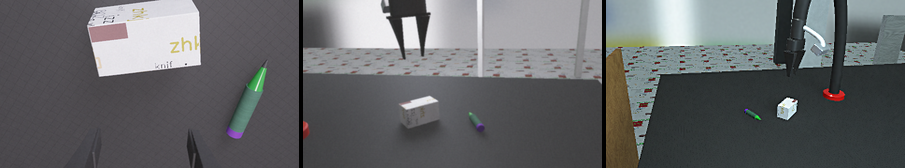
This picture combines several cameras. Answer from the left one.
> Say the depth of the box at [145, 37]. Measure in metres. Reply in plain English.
The camera is separated from the box at [145, 37] by 0.211 metres.
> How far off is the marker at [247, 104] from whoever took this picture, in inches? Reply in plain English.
From the viewpoint of this photo, the marker at [247, 104] is 11.1 inches away.
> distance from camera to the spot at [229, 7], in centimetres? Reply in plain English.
The camera is separated from the spot at [229, 7] by 24.9 centimetres.
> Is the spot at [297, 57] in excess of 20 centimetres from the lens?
Yep.
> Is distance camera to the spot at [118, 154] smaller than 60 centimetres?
Yep.
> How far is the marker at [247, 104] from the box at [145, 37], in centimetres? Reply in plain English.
Going straight from the marker at [247, 104] to the box at [145, 37] covers 13.2 centimetres.
